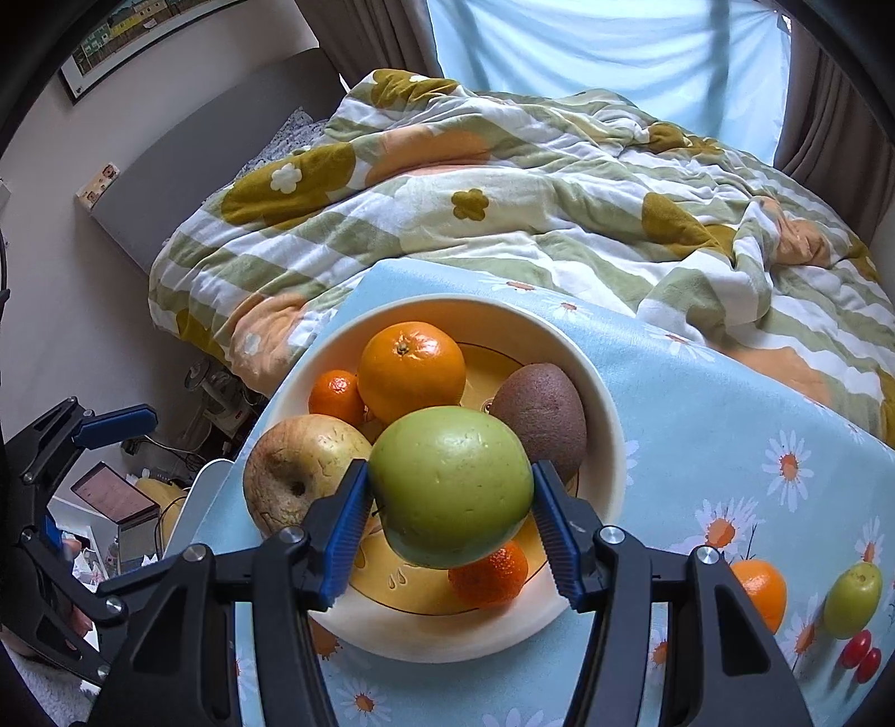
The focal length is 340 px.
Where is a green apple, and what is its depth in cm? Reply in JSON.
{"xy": [452, 480], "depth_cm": 9.2}
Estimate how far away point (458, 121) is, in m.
0.561
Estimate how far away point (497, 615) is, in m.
0.133
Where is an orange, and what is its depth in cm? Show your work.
Position in the image: (411, 367)
Opposite edges: (358, 384), (462, 354)
Span in pixels = sqrt((462 - 358)**2 + (384 - 354)**2) = 108 px
Physical span ~ 5.8 cm
Distance = focal length * physical span / span in pixels = 340 * 5.8 / 108 = 18.3 cm
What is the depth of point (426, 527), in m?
0.091
